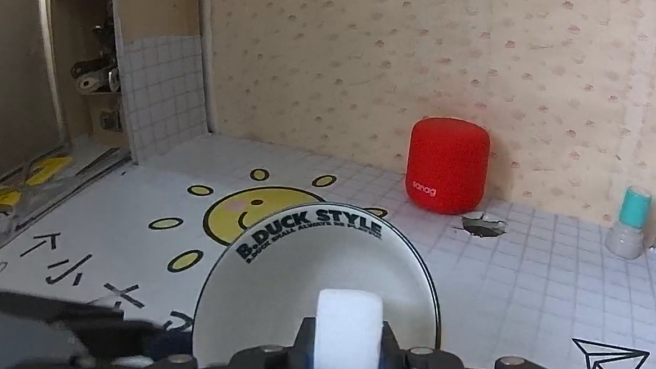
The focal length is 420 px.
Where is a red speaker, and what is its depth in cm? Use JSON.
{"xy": [449, 149], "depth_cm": 36.6}
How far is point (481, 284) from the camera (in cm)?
30.6
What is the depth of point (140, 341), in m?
0.189
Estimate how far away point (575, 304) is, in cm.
28.1
